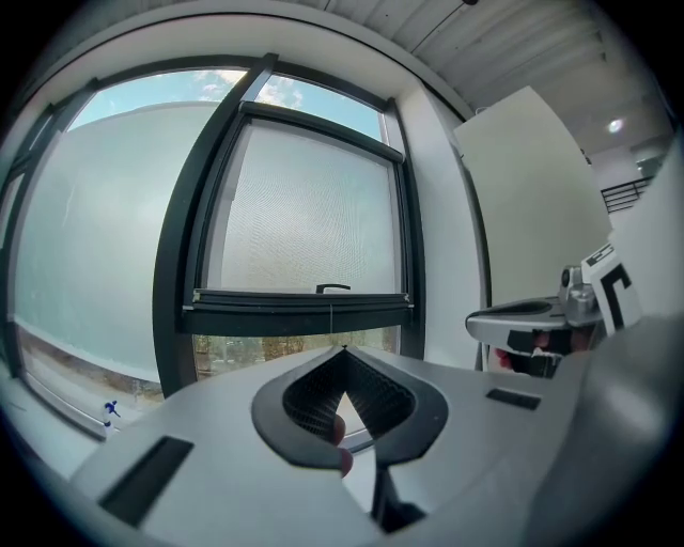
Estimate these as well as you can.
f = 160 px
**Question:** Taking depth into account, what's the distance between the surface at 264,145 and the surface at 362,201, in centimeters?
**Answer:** 51.1 cm

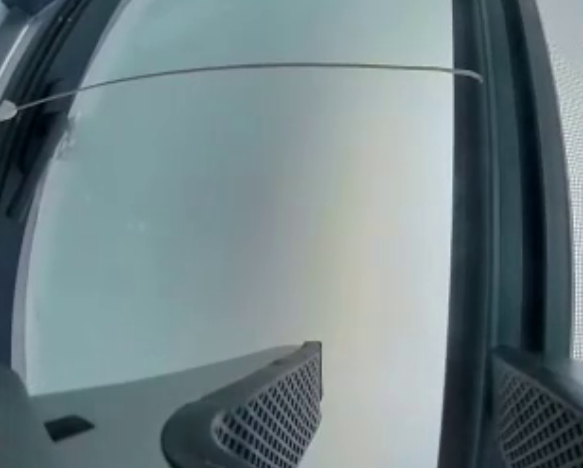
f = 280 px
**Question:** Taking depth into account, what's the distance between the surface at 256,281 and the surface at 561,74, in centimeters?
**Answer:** 29.1 cm

